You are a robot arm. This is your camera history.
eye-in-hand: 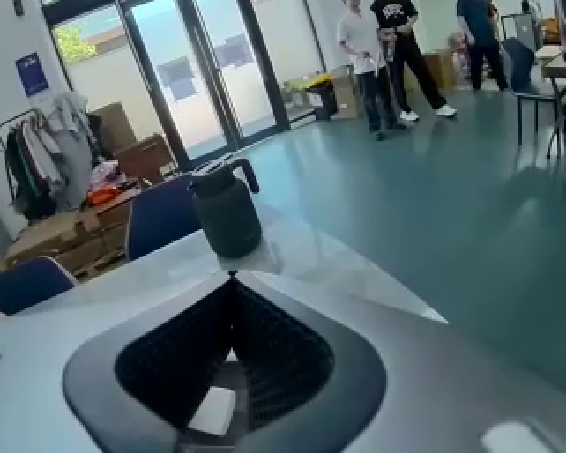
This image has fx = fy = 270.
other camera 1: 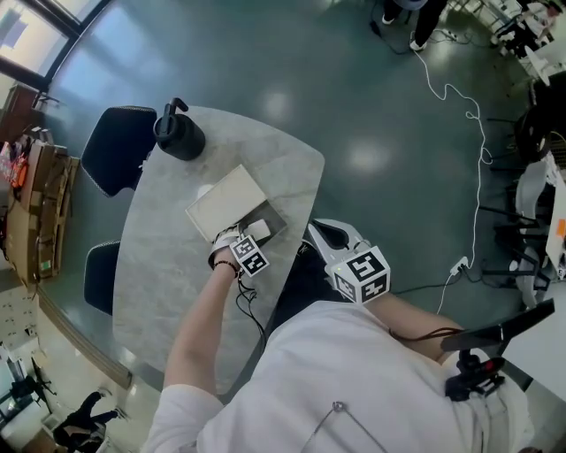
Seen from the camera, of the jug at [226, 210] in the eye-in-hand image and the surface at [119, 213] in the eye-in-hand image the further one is the surface at [119, 213] in the eye-in-hand image.
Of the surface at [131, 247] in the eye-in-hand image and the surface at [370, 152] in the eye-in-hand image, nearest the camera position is the surface at [131, 247] in the eye-in-hand image.
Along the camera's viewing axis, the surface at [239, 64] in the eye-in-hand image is 286cm out.
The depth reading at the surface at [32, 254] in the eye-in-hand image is 149cm.
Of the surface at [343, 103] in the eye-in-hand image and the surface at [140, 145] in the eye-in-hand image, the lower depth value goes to the surface at [140, 145] in the eye-in-hand image.
